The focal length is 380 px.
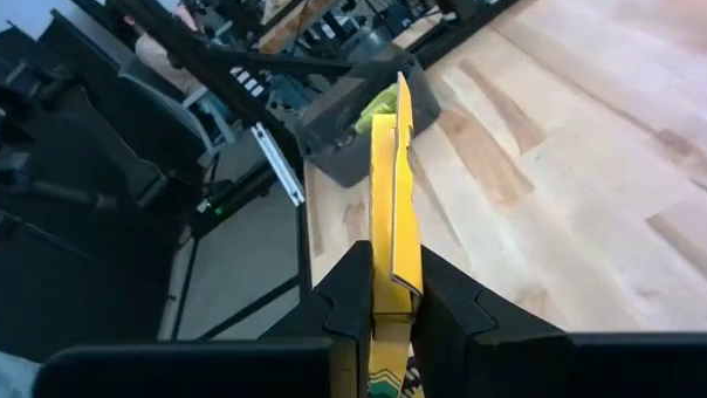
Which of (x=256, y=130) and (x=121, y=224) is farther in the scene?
(x=121, y=224)

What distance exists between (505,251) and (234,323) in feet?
6.12

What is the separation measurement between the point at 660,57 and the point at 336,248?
394 mm

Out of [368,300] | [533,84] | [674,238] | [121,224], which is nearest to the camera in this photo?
[368,300]

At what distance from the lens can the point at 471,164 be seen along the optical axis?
1.407ft

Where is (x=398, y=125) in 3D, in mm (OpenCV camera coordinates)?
(14, -22, 115)

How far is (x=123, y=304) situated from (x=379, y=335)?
8.851ft

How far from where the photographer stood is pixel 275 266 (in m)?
2.03

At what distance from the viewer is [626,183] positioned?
12.10 inches

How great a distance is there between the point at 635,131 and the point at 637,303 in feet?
0.53

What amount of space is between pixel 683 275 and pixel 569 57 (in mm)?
284

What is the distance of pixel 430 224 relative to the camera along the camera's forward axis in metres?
0.41

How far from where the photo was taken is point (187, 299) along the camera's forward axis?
2.42 meters

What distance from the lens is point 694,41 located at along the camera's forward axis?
345 mm

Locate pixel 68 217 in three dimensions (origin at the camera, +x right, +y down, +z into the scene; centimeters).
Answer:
(-176.0, 11.2, 236.8)

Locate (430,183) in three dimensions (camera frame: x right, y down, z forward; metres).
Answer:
(0.091, -0.019, 0.453)

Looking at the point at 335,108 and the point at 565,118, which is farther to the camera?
the point at 335,108

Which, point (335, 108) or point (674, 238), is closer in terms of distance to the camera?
point (674, 238)

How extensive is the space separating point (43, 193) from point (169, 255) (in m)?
2.71

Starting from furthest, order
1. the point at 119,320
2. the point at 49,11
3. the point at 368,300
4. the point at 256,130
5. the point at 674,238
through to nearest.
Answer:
the point at 49,11 → the point at 119,320 → the point at 256,130 → the point at 674,238 → the point at 368,300

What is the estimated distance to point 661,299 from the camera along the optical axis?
0.25m

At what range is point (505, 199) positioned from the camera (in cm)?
37.3

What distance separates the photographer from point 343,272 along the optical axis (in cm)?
8.5
